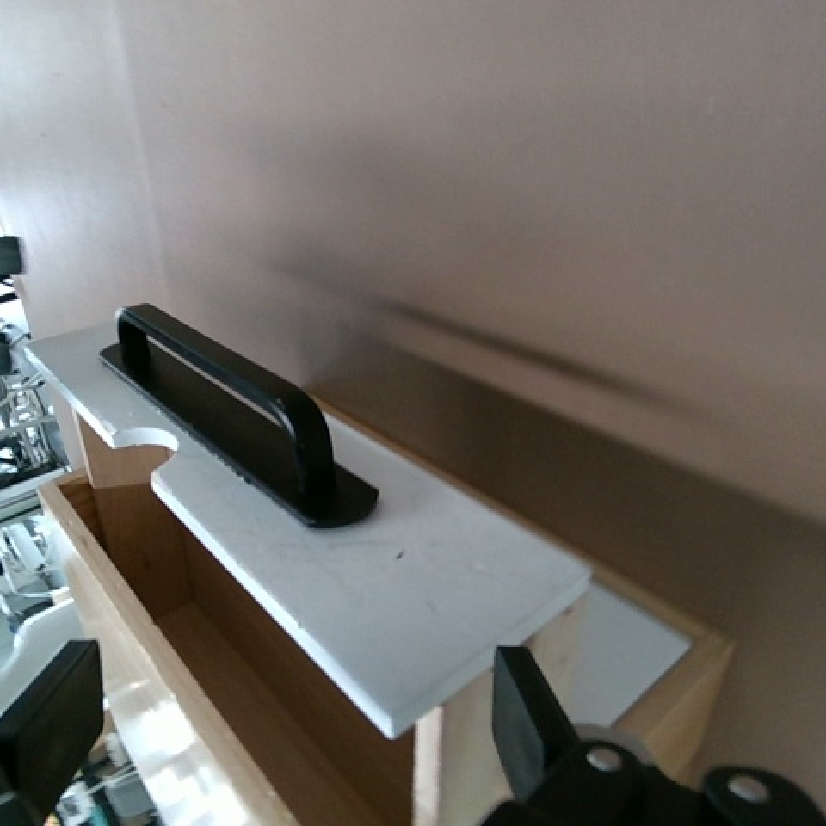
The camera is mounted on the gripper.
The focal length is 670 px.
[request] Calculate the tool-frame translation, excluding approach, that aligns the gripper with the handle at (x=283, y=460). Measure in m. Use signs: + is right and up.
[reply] [-0.011, 0.034]
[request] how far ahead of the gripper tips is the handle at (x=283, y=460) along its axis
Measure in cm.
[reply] 8.2
